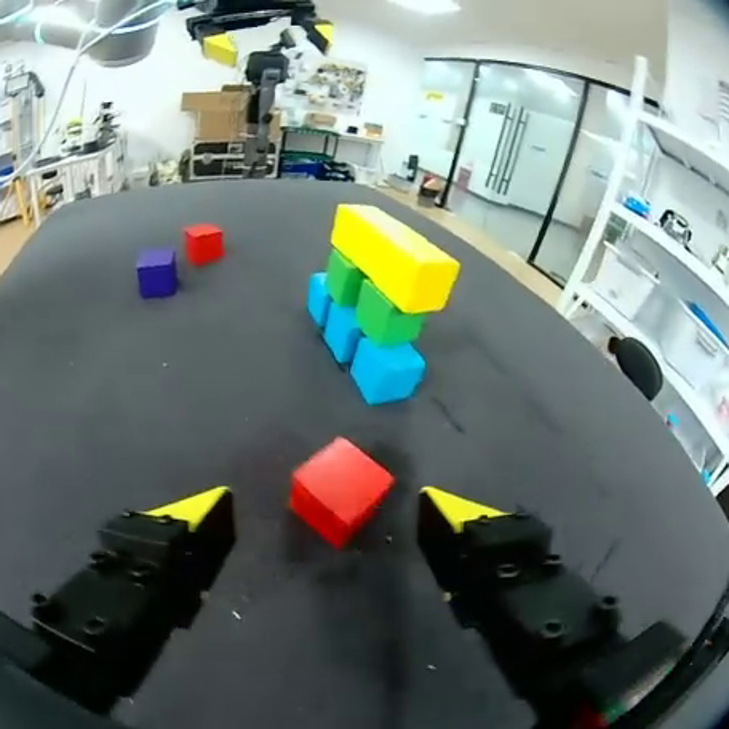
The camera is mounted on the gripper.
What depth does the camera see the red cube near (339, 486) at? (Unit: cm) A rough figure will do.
About 12 centimetres.
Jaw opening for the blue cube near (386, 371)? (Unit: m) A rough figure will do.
About 0.04 metres.
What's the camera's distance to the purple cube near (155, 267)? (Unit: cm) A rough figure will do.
About 23 centimetres.
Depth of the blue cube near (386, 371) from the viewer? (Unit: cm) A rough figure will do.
About 19 centimetres.
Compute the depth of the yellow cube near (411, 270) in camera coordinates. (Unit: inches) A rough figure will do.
About 6 inches.
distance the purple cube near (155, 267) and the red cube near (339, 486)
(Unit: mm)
About 218 millimetres.
